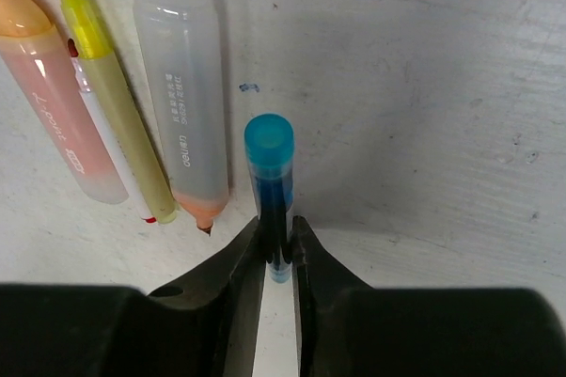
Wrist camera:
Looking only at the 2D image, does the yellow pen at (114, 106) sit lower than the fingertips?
No.
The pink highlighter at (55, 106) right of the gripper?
No.
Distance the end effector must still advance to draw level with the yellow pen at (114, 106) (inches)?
0.8 inches.
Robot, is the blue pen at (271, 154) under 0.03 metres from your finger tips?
No.
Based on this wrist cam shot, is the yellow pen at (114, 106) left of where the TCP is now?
Yes.
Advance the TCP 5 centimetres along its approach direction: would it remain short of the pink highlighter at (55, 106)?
No.
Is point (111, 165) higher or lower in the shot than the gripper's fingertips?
Higher.
